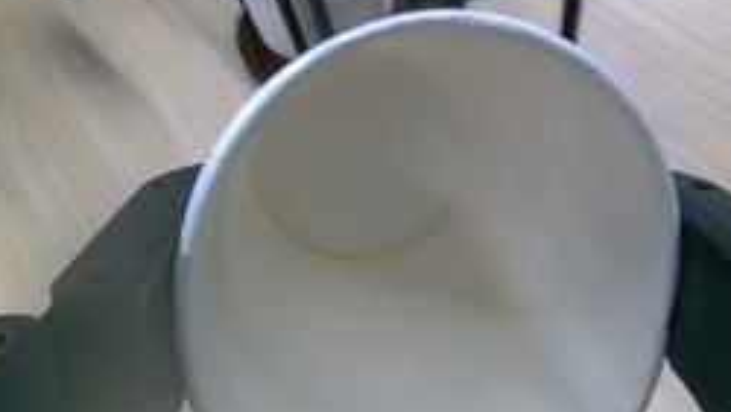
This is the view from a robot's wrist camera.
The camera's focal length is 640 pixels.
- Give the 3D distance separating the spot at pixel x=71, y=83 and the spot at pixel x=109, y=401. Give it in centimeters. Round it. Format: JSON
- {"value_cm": 34}
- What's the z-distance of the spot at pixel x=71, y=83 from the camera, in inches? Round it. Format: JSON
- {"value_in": 14}
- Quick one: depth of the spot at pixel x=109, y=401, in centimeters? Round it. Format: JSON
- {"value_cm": 7}
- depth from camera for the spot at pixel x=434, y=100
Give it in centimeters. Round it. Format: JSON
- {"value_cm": 13}
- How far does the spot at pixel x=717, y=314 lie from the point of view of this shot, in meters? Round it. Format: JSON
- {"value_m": 0.08}
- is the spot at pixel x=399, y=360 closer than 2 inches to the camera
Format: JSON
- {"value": false}
